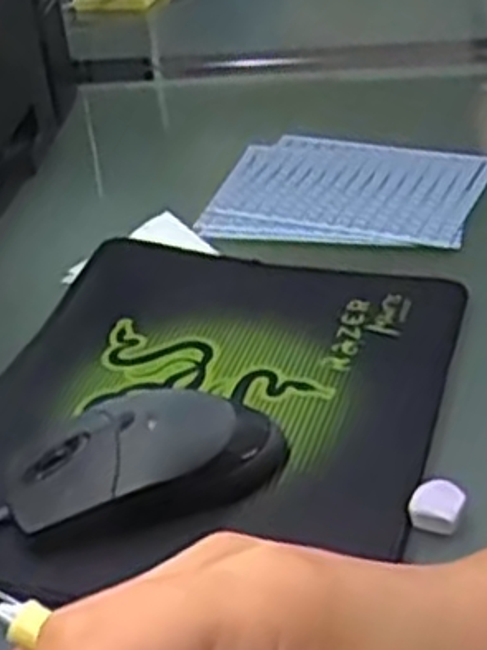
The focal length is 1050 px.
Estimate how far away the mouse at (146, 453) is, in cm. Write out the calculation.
Opposite edges: (8, 474), (283, 432)
Physical span ≈ 11.2 cm
Span in the image = sqrt((283 - 8)^2 + (474 - 432)^2) = 278 px
Depth = focal length * physical span / span in the image = 1050 * 11.2 / 278 = 42.3 cm
